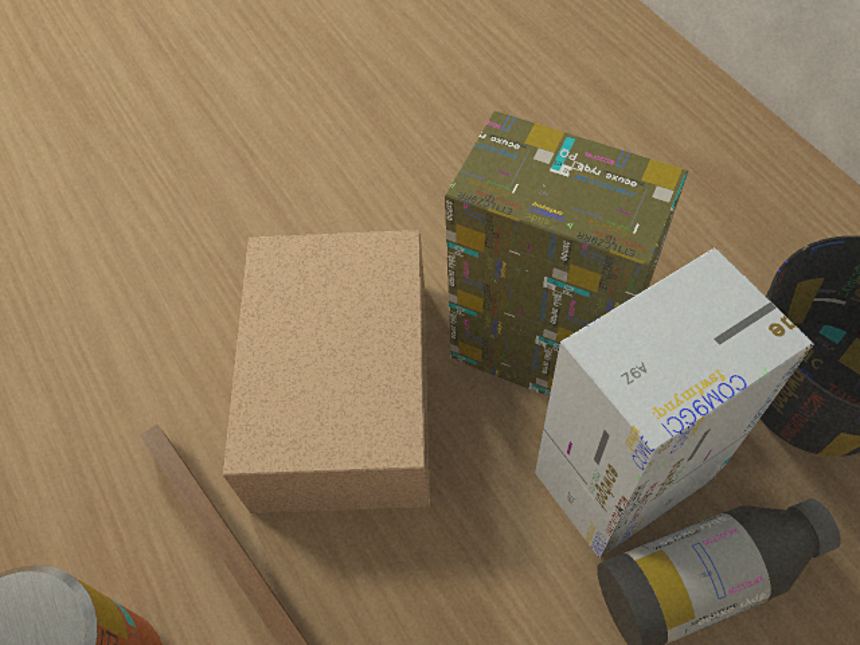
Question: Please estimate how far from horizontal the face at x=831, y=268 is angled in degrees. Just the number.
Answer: 84

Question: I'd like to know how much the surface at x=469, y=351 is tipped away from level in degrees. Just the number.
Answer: 90

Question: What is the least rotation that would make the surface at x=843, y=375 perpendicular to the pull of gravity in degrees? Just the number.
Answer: 0

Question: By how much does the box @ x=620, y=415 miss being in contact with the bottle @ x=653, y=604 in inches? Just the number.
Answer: 0.3

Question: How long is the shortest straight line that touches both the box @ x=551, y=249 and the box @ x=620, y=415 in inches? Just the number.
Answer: 0.3

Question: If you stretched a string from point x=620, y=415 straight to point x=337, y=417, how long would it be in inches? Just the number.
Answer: 7.0

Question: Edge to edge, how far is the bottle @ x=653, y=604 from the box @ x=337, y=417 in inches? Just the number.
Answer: 4.1

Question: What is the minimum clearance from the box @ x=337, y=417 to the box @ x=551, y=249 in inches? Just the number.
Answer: 0.7

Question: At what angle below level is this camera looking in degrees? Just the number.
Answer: 60

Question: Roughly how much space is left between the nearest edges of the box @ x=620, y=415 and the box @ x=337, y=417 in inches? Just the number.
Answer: 2.6

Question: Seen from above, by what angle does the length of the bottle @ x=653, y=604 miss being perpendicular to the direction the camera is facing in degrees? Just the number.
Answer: 21

